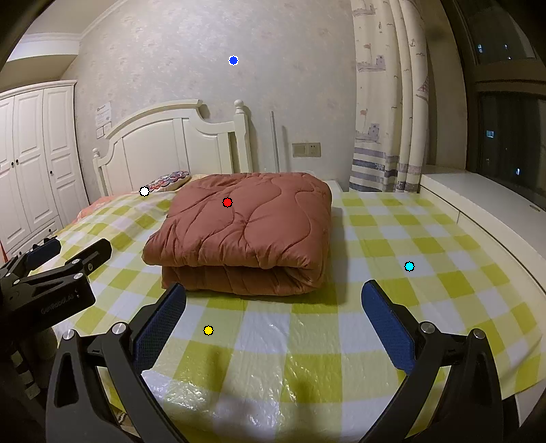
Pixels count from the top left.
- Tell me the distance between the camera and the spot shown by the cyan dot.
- ~11.1 inches
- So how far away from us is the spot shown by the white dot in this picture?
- ~41.6 inches
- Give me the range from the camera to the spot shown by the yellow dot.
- ~8.8 inches
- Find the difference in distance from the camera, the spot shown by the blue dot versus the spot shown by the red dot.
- ~28.6 inches
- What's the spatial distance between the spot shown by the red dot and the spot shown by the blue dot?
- ~50.1 inches
